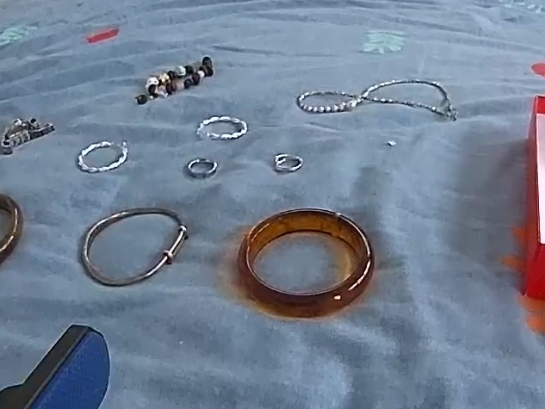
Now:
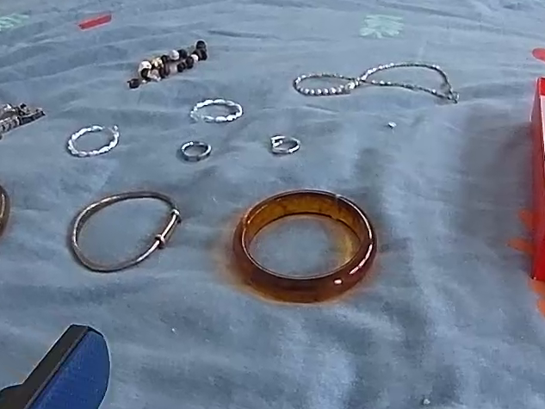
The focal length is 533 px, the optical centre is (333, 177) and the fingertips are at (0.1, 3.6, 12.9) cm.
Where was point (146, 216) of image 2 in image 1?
[154, 232]
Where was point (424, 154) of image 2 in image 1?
[421, 172]
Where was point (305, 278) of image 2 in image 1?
[305, 294]
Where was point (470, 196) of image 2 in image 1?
[465, 214]
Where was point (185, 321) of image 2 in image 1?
[191, 334]
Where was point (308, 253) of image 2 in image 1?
[309, 269]
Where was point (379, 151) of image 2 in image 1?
[378, 169]
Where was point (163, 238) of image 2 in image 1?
[170, 253]
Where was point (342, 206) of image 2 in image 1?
[341, 224]
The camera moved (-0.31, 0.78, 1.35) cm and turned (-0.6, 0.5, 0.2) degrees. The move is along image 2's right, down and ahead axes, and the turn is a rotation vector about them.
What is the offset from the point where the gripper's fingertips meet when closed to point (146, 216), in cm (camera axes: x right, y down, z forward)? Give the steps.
Match in image 1: (154, 232)
Lens distortion: small
Corrected for the turn = (154, 232) rotated by (0.6, -0.5, -0.2) degrees = (149, 227)
Disparity in y = 227 - 216 = 11 px
Pixels from centre = 227 - 177 = 50 px
Depth = (focal length · move down - pixels from centre · move ahead) / disparity = (533 · 0.78 - 50 · 1.35) / 11 = (415.74 - 67.5) / 11 = 348.24 / 11 = 31.7 cm
Right of the camera ≈ -11.6 cm
Down from the camera ≈ 2.4 cm
Offset = (right, down, depth) - fingertips = (-11.6, 2.4, 31.7) - (0.1, 3.6, 12.9) = (-11.7, -1.2, 18.8) cm
Is that point where the fingertips would close? no
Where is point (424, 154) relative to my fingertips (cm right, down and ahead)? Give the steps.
Match in image 1: (421, 172)
Lens distortion: small
Corrected for the turn = (421, 172) rotated by (0.6, -0.5, -0.2) degrees = (416, 166)
Disparity in y = 166 - 154 = 12 px
Pixels from centre = 166 - 177 = -11 px
Depth = (focal length · move down - pixels from centre · move ahead) / disparity = (533 · 0.78 - (-11) · 1.35) / 12 = (415.74 - (-14.85)) / 12 = 430.59 / 12 = 35.9 cm
Right of the camera = (x - centre x) · depth / focal length = (424 - 333) · 35.9 / 533 = 6.1 cm
Down from the camera = (y - centre y) · depth / focal length = (154 - 177) · 35.9 / 533 = -1.5 cm
Offset = (right, down, depth) - fingertips = (6.1, -1.5, 35.9) - (0.1, 3.6, 12.9) = (6.0, -5.1, 23.0) cm
Is that point where the fingertips would close? no
